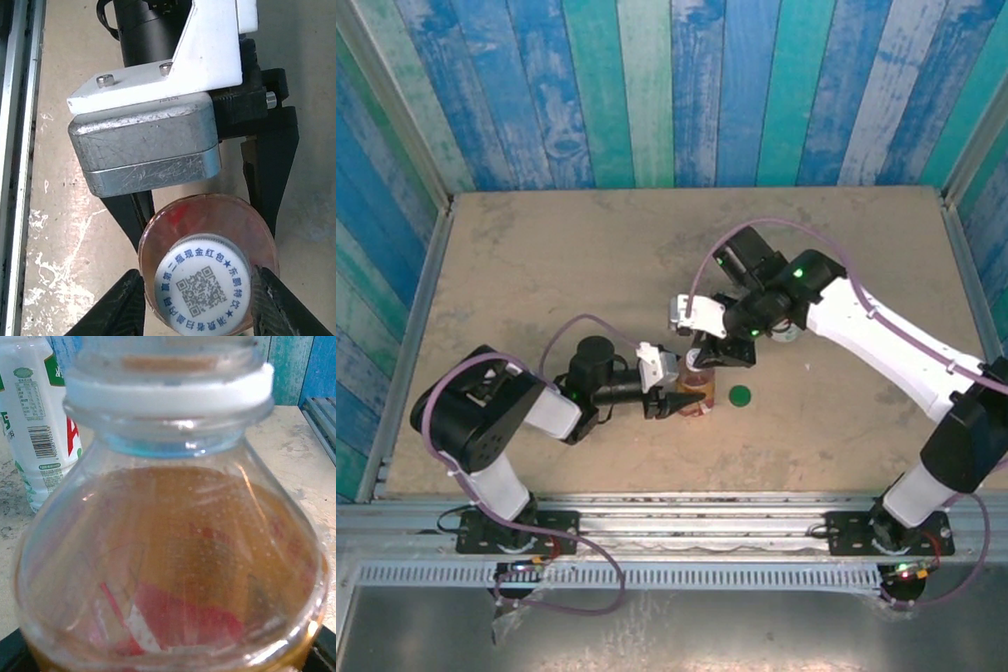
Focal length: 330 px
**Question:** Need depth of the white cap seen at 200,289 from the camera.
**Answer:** 9.5 cm

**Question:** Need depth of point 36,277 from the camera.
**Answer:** 29.1 cm

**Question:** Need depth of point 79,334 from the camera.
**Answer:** 6.0 cm

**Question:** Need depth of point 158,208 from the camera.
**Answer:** 28.9 cm

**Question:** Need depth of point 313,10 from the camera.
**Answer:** 30.0 cm

